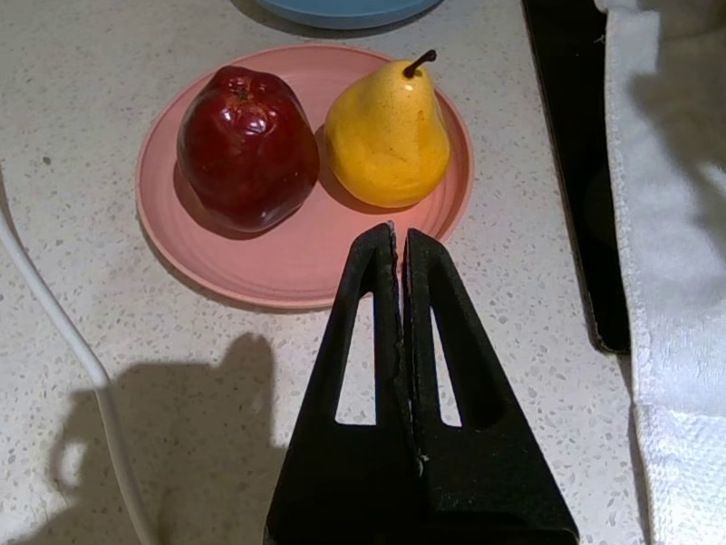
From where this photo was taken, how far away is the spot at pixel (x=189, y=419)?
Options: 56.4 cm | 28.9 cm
28.9 cm
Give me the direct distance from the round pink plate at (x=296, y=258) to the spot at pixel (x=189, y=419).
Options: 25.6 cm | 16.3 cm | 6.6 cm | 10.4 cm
10.4 cm
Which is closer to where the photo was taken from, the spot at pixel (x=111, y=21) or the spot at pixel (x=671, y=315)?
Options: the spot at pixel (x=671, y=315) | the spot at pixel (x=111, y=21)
the spot at pixel (x=671, y=315)
